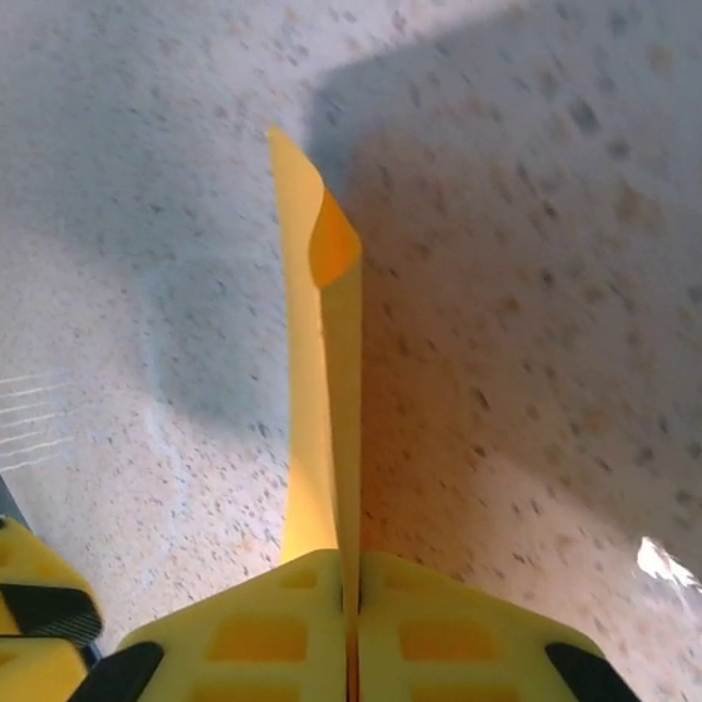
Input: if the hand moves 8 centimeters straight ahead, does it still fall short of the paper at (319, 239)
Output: No
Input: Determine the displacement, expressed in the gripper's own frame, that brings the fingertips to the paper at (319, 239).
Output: Left: 0.7 centimeters, up: 4.1 centimeters, forward: 5.3 centimeters
